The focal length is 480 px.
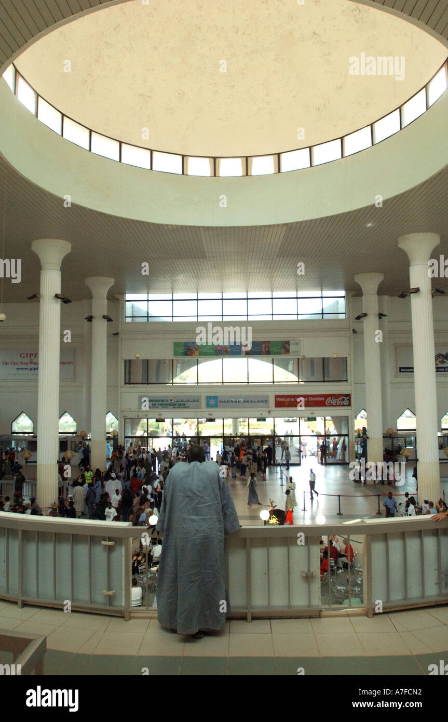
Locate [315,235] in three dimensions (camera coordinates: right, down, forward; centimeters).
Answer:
(316, -434, 1666)

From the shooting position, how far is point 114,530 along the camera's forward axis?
12.9ft

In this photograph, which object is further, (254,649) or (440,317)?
(440,317)

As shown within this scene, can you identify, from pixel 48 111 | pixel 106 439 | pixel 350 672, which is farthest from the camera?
pixel 106 439

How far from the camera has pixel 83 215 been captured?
47.9 feet

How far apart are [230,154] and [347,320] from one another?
44.9 feet

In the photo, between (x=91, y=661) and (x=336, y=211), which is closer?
(x=91, y=661)

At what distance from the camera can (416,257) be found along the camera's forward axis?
1692cm

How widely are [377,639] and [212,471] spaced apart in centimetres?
171

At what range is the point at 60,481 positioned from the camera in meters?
19.8

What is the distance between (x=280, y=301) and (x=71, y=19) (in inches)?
859

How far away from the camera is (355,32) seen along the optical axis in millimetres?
14383

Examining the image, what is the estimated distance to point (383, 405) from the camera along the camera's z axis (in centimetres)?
2766

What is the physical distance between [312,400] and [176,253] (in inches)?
498

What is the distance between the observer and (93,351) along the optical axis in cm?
2297

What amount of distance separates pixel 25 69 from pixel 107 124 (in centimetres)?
314

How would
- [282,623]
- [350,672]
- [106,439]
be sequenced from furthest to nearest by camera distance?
1. [106,439]
2. [282,623]
3. [350,672]

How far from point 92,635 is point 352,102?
16.4 meters

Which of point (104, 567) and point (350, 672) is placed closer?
point (350, 672)

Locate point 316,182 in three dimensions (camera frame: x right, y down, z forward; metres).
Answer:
(2.93, -5.64, 15.25)

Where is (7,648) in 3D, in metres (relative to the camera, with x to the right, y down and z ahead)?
(-1.03, 1.36, 2.29)

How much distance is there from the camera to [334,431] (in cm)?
2745
